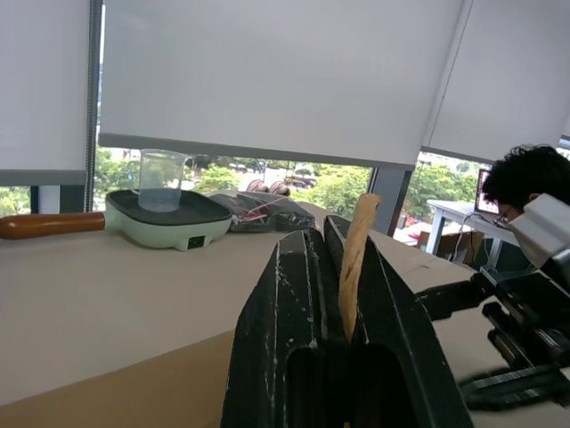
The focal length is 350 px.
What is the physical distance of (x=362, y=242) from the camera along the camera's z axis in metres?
0.067

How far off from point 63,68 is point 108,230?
0.320 metres

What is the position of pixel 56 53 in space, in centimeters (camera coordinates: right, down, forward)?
(-39.4, -27.9, 60.6)

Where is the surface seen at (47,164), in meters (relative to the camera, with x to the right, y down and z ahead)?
(-0.434, -0.093, 0.644)

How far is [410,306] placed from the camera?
62 millimetres

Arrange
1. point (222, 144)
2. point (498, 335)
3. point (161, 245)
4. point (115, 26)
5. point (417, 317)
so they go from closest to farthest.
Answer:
1. point (417, 317)
2. point (498, 335)
3. point (161, 245)
4. point (115, 26)
5. point (222, 144)

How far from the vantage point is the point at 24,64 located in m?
0.578

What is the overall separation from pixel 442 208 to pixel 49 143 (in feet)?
4.318

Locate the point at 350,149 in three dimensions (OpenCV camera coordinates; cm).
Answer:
(22.5, -22.4, 120.3)

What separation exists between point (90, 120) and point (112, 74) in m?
0.105

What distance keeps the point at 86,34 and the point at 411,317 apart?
76.9cm

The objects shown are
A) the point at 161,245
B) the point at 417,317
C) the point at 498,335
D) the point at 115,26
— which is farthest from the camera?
the point at 115,26

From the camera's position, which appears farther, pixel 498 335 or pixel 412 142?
pixel 412 142

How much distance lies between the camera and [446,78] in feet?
4.563

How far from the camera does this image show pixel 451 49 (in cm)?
135.4

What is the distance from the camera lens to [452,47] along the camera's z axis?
4.428 ft

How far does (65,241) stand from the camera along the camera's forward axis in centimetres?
48.6

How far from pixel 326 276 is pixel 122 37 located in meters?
0.795

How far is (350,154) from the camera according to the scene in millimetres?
1212

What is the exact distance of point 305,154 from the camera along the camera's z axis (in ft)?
3.587

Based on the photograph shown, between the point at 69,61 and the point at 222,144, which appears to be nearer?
the point at 69,61

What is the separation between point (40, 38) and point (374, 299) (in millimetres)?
739

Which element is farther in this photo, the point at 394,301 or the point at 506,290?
the point at 506,290
